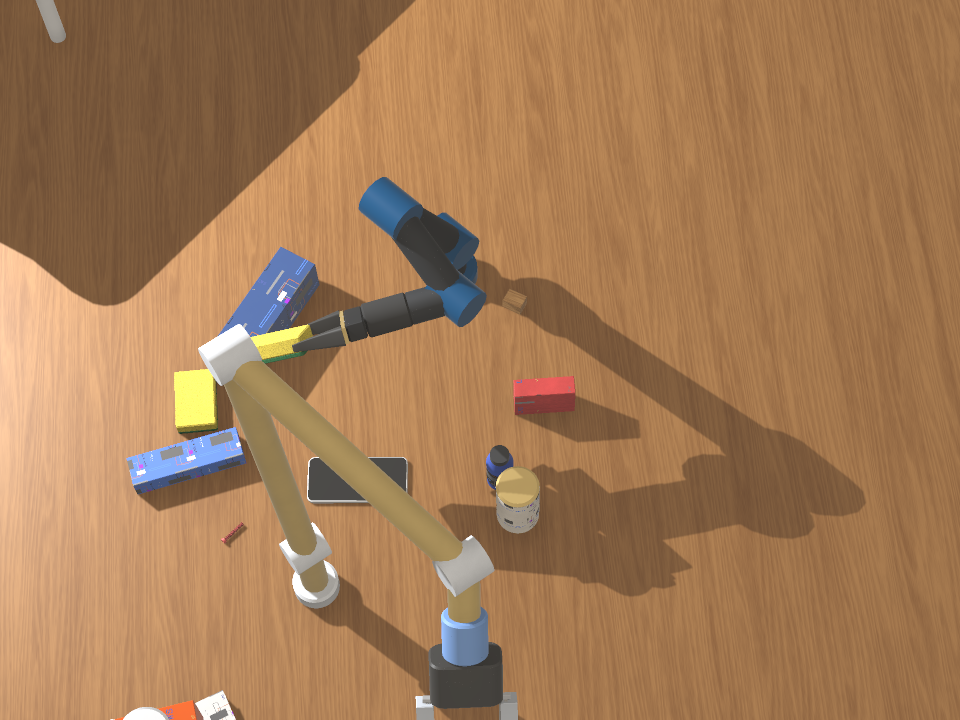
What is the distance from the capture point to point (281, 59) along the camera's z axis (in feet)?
10.94

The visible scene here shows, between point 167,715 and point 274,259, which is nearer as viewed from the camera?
point 167,715

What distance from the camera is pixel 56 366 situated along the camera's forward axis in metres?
3.09

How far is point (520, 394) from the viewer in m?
2.98

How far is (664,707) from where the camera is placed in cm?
283.2

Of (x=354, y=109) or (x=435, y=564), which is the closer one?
(x=435, y=564)

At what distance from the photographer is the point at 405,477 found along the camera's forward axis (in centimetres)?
298.7

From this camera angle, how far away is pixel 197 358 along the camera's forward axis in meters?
3.09

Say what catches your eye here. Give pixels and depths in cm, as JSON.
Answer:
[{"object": "box", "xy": [276, 295], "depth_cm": 305.5}, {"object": "can", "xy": [517, 499], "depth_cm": 284.6}]

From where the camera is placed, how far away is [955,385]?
304.5 centimetres

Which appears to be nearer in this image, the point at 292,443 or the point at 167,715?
the point at 167,715

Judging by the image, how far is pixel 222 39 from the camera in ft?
11.01

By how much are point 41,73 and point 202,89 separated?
0.941 feet

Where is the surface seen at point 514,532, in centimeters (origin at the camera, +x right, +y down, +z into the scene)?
(5.3, 26.6, 294.6)

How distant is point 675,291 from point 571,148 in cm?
32.1

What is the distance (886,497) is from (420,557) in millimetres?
730

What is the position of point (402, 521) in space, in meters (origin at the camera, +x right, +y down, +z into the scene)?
(-0.094, 0.197, 2.323)

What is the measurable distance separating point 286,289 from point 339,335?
34.0cm
